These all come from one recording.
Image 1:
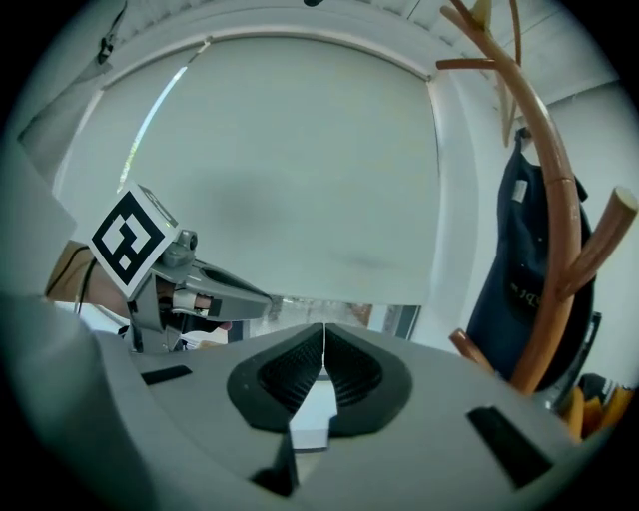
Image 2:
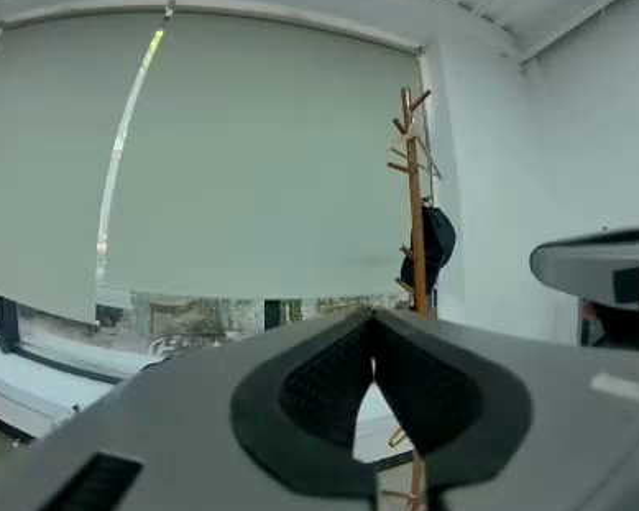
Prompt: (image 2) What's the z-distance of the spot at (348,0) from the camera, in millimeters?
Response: Approximately 1033 mm

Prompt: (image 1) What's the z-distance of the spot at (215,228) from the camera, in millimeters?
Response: Approximately 514 mm

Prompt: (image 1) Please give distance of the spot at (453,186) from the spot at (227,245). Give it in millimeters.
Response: Approximately 1109 mm

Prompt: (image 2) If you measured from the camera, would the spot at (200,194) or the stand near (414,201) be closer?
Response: The stand near (414,201)

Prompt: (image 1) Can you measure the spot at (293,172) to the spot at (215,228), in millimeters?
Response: Approximately 383 mm

